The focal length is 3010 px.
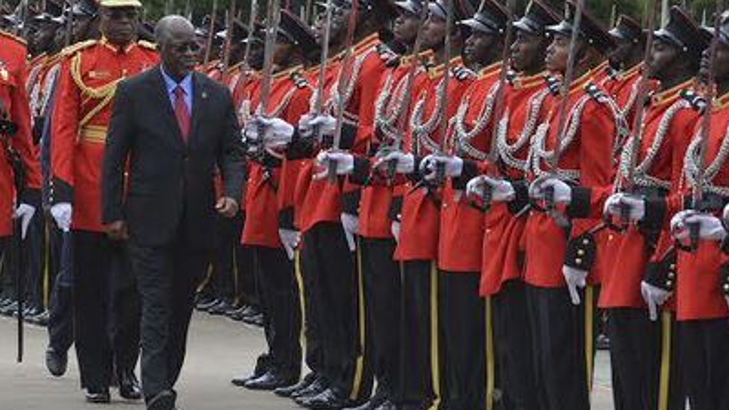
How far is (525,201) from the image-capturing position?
1340 cm

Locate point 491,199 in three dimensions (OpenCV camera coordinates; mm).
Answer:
(563, -24, 13397)

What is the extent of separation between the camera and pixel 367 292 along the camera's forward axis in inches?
598

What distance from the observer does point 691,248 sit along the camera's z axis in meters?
11.9

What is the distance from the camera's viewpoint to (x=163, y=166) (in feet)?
48.2

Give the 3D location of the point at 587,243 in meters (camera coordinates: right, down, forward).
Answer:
(0.94, 0.16, 12.69)

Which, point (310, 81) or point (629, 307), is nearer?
point (629, 307)

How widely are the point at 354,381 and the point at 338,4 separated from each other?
2.16 meters

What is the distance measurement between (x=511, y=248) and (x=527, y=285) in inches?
9.9

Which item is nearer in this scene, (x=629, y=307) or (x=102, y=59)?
(x=629, y=307)

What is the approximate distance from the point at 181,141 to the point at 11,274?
7701mm

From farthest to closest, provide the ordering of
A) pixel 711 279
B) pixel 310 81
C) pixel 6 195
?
pixel 310 81
pixel 6 195
pixel 711 279

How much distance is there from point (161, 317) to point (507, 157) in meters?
2.07

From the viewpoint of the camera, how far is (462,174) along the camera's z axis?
1389 cm

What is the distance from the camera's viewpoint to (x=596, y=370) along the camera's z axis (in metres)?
18.6

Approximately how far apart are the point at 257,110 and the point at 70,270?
2261 millimetres

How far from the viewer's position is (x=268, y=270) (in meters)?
16.9

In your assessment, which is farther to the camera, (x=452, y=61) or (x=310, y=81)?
(x=310, y=81)

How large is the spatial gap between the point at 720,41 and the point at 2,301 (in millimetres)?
10766

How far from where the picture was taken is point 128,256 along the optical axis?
15191 mm

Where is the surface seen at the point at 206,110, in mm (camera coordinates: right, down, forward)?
(-777, -467, 14822)

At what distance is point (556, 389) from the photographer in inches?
510

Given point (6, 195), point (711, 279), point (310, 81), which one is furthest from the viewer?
point (310, 81)
